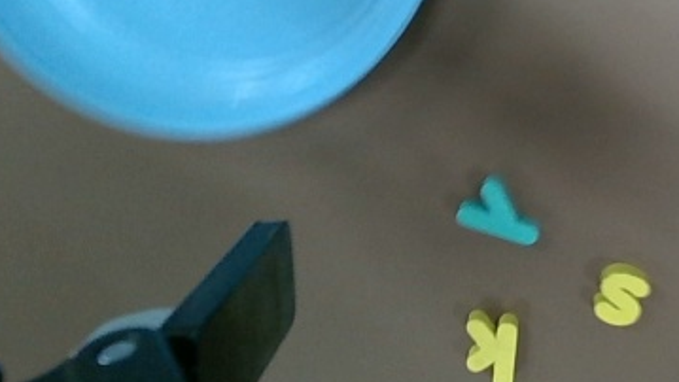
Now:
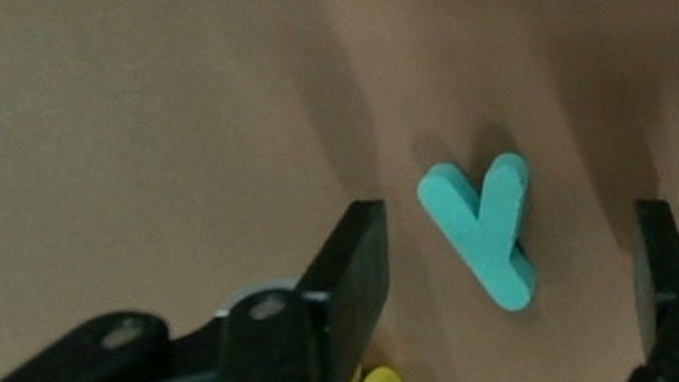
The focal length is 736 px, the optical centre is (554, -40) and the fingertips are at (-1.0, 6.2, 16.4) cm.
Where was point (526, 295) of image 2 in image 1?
[536, 233]
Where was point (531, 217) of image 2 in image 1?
[518, 197]
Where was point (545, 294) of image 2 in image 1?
[548, 228]
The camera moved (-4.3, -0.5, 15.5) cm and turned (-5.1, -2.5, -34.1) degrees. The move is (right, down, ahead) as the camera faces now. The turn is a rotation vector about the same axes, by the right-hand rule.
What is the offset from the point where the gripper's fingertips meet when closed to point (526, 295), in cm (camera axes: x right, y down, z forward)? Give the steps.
In image 1: (536, 233)
Lens distortion: small
Corrected for the turn = (536, 233) rotated by (5.1, 2.5, 34.1) degrees = (440, 118)
Disparity in y = 118 - 295 = -177 px
Pixels from centre = 118 - (-40) = 158 px
Depth = (focal length * move down - pixels from centre * move ahead) / disparity = (736 * (-0.5) - 158 * 15.5) / (-177) = (-368 - 2449) / (-177) = -2817 / (-177) = 15.9 cm
Right of the camera = (x - centre x) * depth / focal length = (526 - 554) * 15.9 / 736 = -0.6 cm
Down from the camera = (y - centre y) * depth / focal length = (295 - (-40)) * 15.9 / 736 = 7.2 cm
From the fingertips = (right, down, depth) - fingertips = (-0.6, 7.2, 15.9) - (-1.0, 6.2, 16.4) = (0.4, 1.0, -0.5) cm
Would closing now pinch that exact spot? maybe
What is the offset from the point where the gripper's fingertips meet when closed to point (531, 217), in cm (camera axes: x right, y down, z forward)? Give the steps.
In image 1: (518, 197)
Lens distortion: small
Corrected for the turn = (518, 197) rotated by (5.1, 2.5, 34.1) degrees = (444, 80)
Disparity in y = 80 - 217 = -137 px
Pixels from centre = 80 - (-40) = 120 px
Depth = (focal length * move down - pixels from centre * move ahead) / disparity = (736 * (-0.5) - 120 * 15.5) / (-137) = (-368 - 1860) / (-137) = -2228 / (-137) = 16.3 cm
Right of the camera = (x - centre x) * depth / focal length = (531 - 554) * 16.3 / 736 = -0.5 cm
Down from the camera = (y - centre y) * depth / focal length = (217 - (-40)) * 16.3 / 736 = 5.7 cm
From the fingertips = (right, down, depth) - fingertips = (-0.5, 5.7, 16.3) - (-1.0, 6.2, 16.4) = (0.5, -0.5, -0.1) cm
Would closing now pinch that exact spot? yes
